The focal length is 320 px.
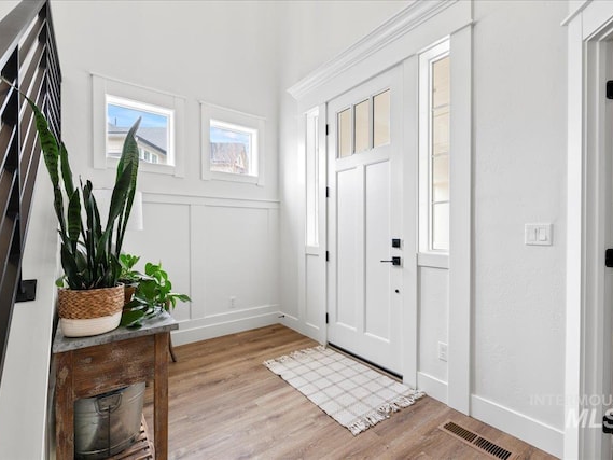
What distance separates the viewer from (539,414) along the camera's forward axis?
5.44 ft

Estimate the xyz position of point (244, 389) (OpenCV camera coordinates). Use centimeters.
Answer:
(-45, 116, 231)

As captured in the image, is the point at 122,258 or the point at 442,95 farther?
the point at 442,95

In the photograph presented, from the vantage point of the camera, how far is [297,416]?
198 cm

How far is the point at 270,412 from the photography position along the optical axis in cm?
203

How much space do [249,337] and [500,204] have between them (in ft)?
8.68

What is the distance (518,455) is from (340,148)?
2.53m

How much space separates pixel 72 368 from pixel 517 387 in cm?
218

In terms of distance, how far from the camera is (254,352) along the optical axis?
2966 millimetres

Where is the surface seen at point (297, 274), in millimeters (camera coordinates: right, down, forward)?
(-92, 500, 3592)

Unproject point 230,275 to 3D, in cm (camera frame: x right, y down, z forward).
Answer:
(-83, 49, 348)

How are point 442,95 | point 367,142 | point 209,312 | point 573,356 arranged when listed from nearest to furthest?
point 573,356, point 442,95, point 367,142, point 209,312

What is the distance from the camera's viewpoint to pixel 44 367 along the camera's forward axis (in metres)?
0.94

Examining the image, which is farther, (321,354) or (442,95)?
(321,354)

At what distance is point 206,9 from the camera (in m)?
3.35

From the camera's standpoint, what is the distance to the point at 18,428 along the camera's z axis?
76 centimetres

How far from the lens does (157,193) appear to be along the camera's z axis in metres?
3.04

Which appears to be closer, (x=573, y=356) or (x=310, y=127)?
(x=573, y=356)

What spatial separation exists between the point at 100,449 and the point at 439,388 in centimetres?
195

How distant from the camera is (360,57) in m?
2.70

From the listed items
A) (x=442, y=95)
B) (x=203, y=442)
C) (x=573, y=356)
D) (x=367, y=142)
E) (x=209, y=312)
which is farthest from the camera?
(x=209, y=312)

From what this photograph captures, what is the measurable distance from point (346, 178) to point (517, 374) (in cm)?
194

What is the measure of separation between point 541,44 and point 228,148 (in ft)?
9.41
